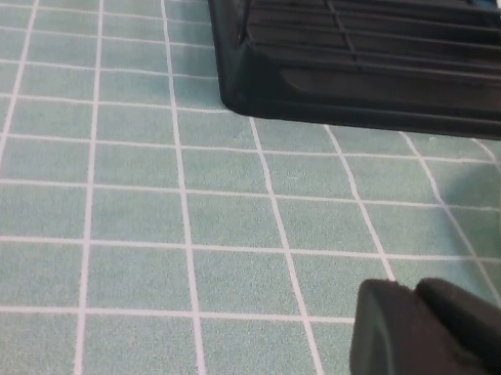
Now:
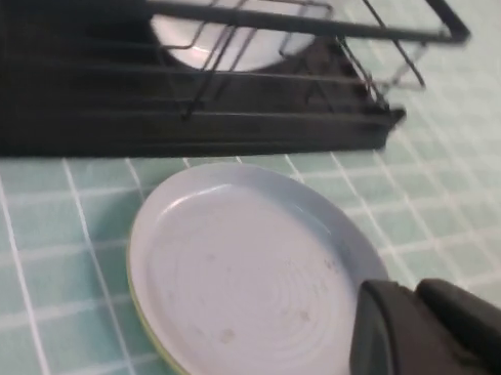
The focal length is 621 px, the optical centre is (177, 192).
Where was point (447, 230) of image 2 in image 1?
out of view
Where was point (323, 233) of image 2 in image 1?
out of view
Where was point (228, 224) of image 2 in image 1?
out of view
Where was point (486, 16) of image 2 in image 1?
out of view
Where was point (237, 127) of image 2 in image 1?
out of view
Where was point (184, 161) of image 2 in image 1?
out of view
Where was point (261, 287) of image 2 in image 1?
out of view
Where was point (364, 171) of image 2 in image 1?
out of view
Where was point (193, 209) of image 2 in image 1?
out of view
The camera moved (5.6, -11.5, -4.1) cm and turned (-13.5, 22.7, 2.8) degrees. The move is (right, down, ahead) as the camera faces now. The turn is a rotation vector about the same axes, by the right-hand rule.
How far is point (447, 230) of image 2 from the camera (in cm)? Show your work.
Match in image 1: out of view, so can't triangulate
Depth ≈ 52.8 cm
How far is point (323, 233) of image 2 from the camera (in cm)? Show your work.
Match in image 1: out of view, so can't triangulate
Depth ≈ 46.4 cm
